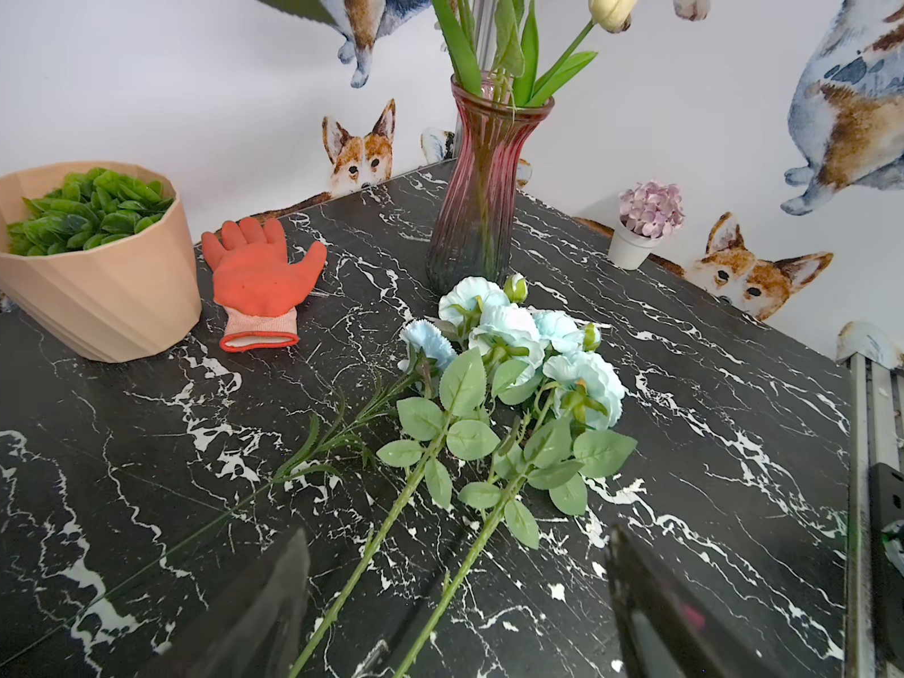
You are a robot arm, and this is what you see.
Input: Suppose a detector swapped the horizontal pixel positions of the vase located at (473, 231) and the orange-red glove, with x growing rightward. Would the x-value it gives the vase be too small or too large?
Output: too small
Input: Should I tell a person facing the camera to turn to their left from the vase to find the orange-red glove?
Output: no
